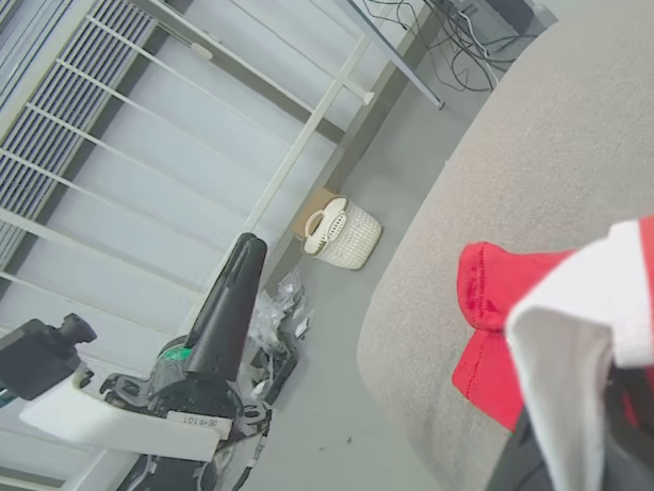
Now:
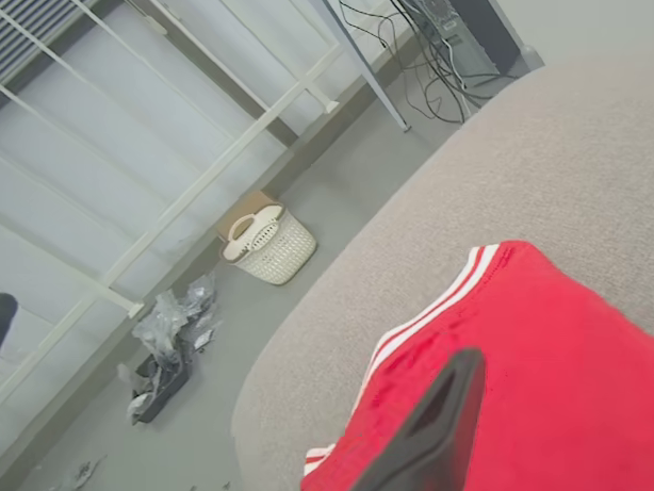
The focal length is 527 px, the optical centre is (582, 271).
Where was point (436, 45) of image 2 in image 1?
[454, 18]
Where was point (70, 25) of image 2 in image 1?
[130, 66]
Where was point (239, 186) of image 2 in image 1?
[302, 188]
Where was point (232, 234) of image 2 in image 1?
[308, 231]
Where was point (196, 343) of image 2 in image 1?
[296, 332]
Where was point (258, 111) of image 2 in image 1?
[305, 115]
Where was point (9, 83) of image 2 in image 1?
[91, 130]
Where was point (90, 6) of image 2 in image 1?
[142, 46]
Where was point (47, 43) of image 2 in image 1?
[114, 87]
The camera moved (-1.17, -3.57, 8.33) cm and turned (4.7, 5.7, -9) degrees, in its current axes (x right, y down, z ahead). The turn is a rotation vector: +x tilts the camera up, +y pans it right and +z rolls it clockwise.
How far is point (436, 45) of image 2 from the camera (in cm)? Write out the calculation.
Same point in image 1: (454, 18)
Lens distortion: small
With the camera's turn undone = (454, 18) rotated by (-4.7, -5.7, 9) degrees = (441, 43)
Parallax in x = 441 - 436 = 5 px, too small to triangulate
Estimated depth ≈ 127.4 cm
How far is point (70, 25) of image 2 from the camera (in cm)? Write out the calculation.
Same point in image 1: (130, 66)
Lens distortion: too large to triangulate
Estimated depth ≈ 131.7 cm
